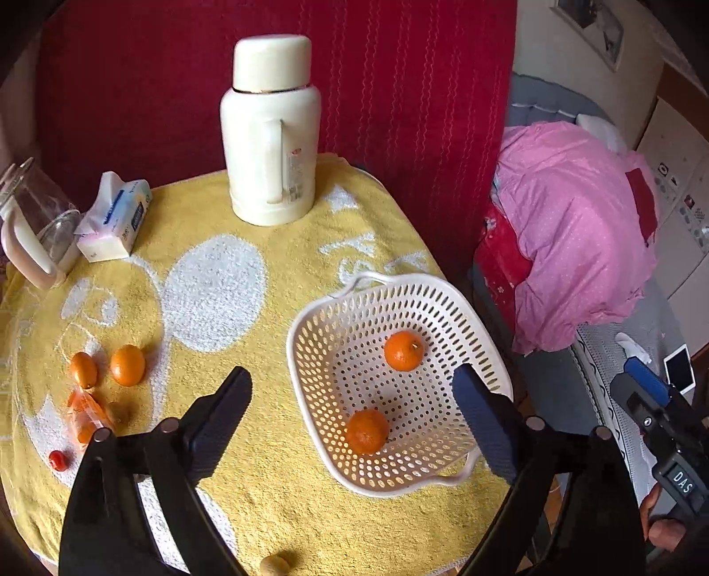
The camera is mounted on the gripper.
Input: Is the width of the smaller orange at x=403, y=350 smaller than 7.9 cm? (yes/no)
Output: Yes
Input: in this photo, which way does the smaller orange at x=403, y=350 have to slide to end up at the yellow towel at x=275, y=501: right or left?
Output: Left
Input: Going by the image alone, is the cream thermos on the right or the left of the smaller orange at x=403, y=350?
Output: Left
Input: The direction from the smaller orange at x=403, y=350 to the cream thermos in the image: down or up?
Output: Up
Input: Tell me the move, in the camera's own directions (left/right, up/down, forward/back), that brings the large orange at x=367, y=431 to where the white basket at x=310, y=319 is. Answer in centimeters.
Output: 4.5 cm left; 8.7 cm up; 2.2 cm forward
